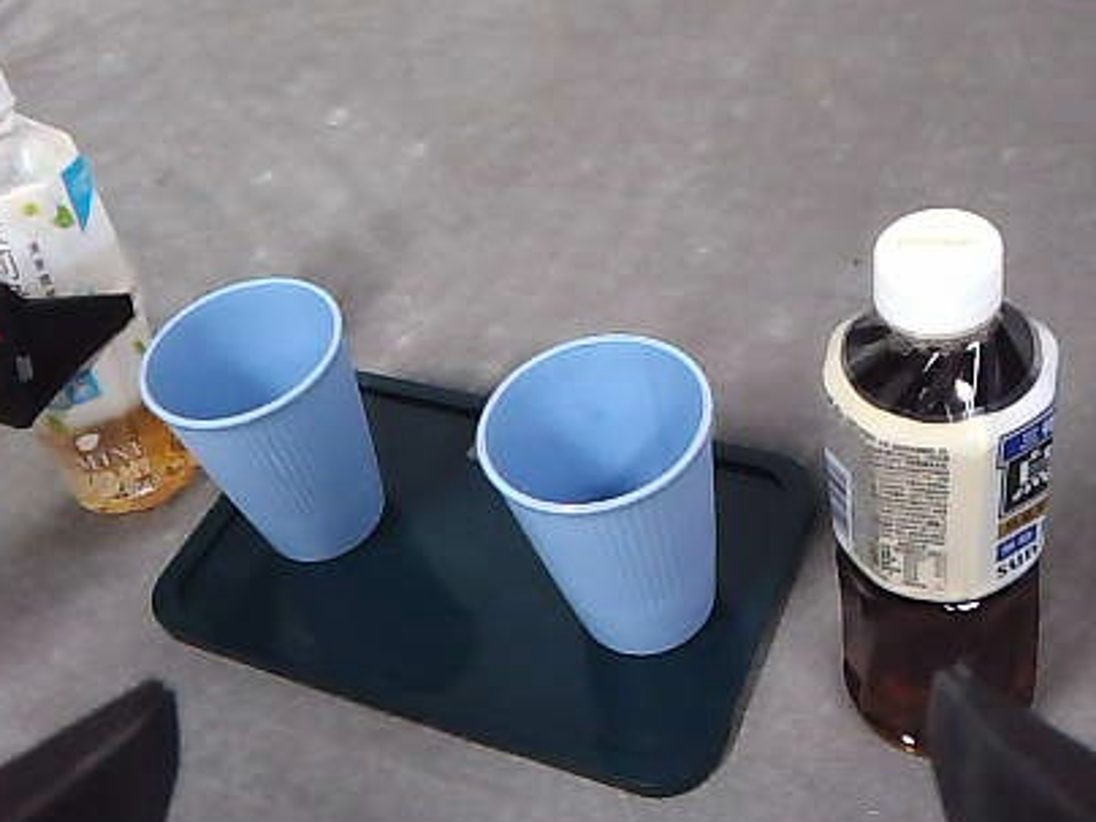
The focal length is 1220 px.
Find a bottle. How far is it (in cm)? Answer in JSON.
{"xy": [940, 378], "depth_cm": 31.0}
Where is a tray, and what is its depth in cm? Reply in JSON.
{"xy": [438, 628], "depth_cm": 49.9}
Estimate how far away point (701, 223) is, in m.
0.638
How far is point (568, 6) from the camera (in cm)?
80.8
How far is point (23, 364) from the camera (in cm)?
48.2
